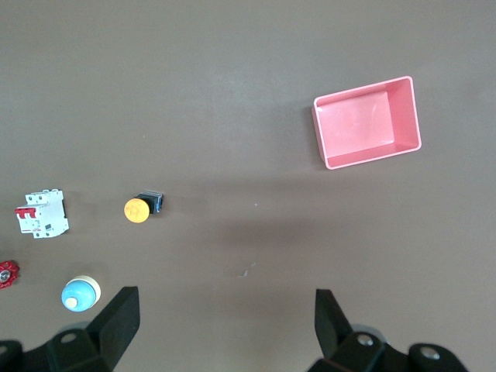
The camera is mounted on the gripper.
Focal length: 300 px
Query: Moving forward 41 cm along where it's aimed, does the hand stay short of the yellow button seen at x=136, y=209?
(a) Yes (b) No
Result: b
Query: Does aligning the hand with the yellow button seen at x=136, y=209 involve moving right?
(a) Yes (b) No
Result: b
